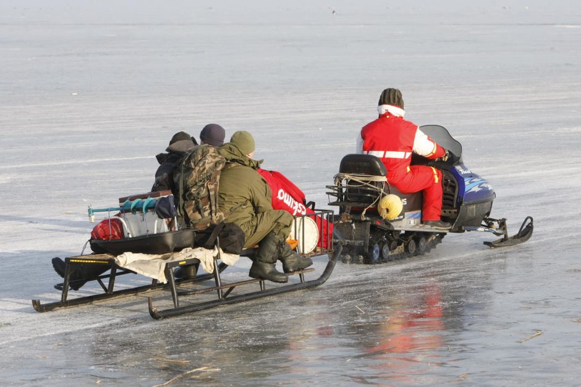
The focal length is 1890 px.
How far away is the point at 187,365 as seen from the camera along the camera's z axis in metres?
10.6

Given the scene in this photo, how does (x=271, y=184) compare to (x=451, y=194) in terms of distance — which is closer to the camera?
(x=271, y=184)

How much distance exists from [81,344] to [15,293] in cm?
299

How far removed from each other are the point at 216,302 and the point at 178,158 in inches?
99.8

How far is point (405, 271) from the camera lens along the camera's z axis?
1590 centimetres

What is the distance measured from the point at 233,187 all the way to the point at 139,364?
2716 millimetres

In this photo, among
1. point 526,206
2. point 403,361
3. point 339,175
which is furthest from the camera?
point 526,206

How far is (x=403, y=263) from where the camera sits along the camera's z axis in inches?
652

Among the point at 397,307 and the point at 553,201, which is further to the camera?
the point at 553,201

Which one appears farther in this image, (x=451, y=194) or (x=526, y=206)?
(x=526, y=206)

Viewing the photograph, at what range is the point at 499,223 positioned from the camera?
699 inches

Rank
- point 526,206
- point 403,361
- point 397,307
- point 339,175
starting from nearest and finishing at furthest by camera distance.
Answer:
point 403,361, point 397,307, point 339,175, point 526,206

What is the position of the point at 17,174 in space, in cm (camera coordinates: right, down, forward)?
(-388, -27, 2681)

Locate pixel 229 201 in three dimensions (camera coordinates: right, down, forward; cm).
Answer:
(-43, 6, 1320)

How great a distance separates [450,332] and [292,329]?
43.3 inches

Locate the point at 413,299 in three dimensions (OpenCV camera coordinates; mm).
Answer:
(895, 771, 13773)

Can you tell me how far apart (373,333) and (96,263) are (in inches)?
85.0

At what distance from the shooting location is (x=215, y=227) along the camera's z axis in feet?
42.5

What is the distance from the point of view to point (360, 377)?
995 cm

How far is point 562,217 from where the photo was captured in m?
20.1

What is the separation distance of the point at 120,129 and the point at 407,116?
666 centimetres

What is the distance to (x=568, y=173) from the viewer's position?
1013 inches

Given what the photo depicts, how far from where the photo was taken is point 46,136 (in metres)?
35.0
